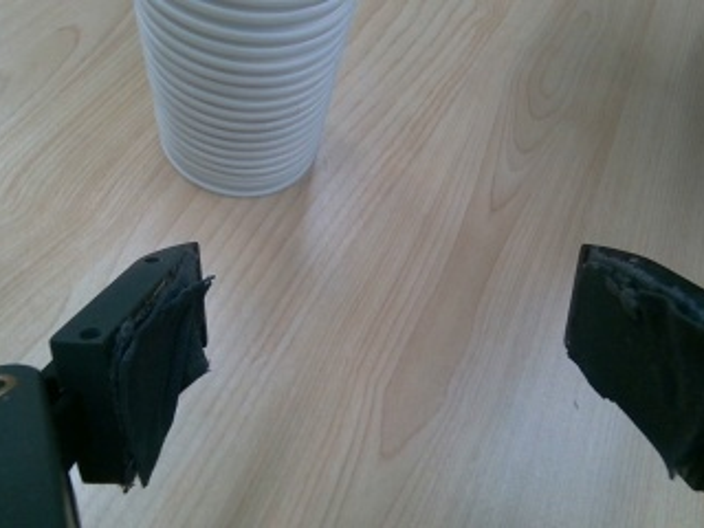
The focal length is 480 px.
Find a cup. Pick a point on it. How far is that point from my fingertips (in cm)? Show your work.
Where the fingertips would meet: at (379, 296), depth ≈ 11.4 cm
Cup: at (243, 56), depth ≈ 14.3 cm
Ahead = object depth - fingertip depth = 14.3 - 11.4 = 2.9 cm
Right of the fingertips ≈ -3.8 cm
Down from the fingertips ≈ -7.0 cm
Distance = sqrt(ahead^2 + right^2 + down^2) = sqrt(2.9^2 + (-3.8)^2 + (-7.0)^2) = 8.5 cm
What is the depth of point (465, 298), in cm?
20.8
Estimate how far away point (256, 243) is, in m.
0.20
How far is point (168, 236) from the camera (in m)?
0.19
